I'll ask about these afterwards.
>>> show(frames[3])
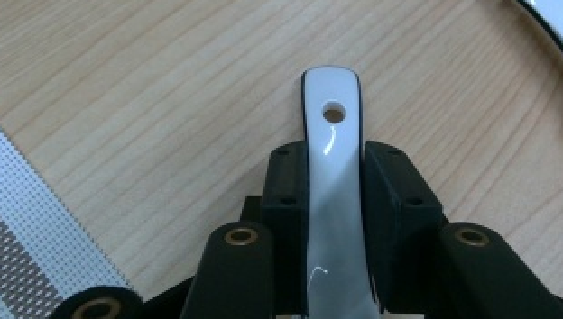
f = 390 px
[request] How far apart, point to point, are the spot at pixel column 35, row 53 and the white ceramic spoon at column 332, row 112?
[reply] About 0.10 m apart.
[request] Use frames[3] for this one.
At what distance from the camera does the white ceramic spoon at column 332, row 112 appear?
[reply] About 0.10 m from the camera.
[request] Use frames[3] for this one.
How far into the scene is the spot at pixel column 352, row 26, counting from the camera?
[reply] Roughly 0.13 m.
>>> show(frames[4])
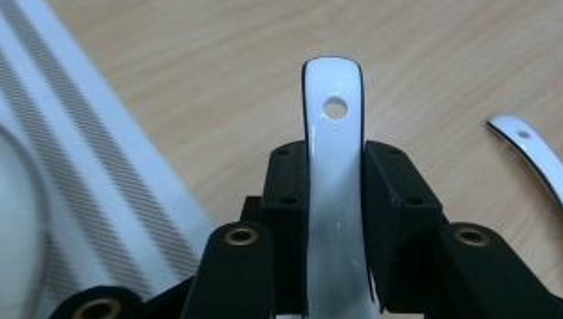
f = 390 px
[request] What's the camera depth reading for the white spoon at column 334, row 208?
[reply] It's 0.10 m away.
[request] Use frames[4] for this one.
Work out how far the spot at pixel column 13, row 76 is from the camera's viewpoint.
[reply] Maybe 0.23 m.
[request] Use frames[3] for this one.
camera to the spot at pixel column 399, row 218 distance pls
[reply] Estimated at 0.07 m.
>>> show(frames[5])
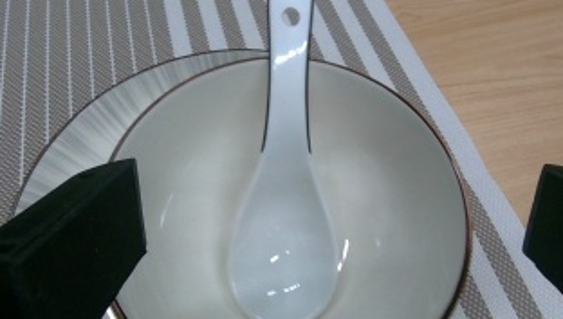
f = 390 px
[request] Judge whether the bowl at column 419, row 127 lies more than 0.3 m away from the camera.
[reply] Nope.
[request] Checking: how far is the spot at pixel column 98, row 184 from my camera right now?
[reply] It's roughly 0.08 m from the lens.
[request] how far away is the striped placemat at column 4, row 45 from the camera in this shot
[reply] Its depth is about 0.25 m.
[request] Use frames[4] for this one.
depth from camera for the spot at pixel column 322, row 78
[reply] 0.11 m, roughly.
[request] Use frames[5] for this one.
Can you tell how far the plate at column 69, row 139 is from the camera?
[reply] 0.18 m from the camera.
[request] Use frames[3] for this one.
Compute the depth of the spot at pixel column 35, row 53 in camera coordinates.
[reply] The depth is 0.13 m.
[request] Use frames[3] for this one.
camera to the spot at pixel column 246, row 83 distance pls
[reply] The spot at pixel column 246, row 83 sits about 0.13 m away.
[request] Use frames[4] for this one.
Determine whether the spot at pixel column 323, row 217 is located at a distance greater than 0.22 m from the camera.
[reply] Nope.
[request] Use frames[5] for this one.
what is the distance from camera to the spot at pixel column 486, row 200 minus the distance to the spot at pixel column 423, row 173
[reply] 0.06 m more distance.
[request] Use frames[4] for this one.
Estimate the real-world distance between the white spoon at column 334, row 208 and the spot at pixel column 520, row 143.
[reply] 0.16 m or so.
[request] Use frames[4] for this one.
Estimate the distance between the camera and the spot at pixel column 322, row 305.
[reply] Its depth is about 0.09 m.
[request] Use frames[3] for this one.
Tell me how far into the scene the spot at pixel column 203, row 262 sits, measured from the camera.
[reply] That's 0.07 m.
